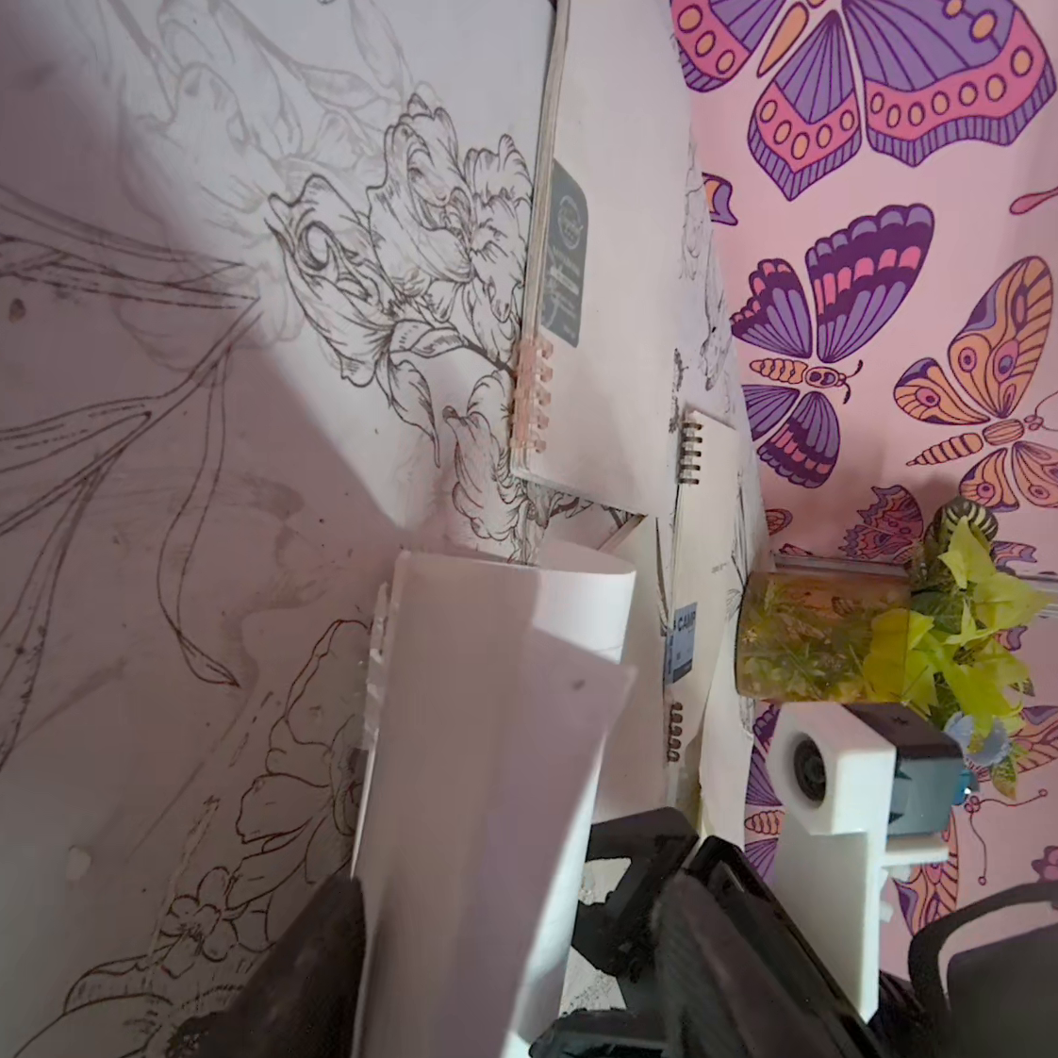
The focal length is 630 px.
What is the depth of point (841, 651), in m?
0.689
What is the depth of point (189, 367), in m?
0.146
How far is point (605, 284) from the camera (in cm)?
32.3
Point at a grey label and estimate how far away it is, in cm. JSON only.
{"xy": [563, 289], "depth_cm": 27.8}
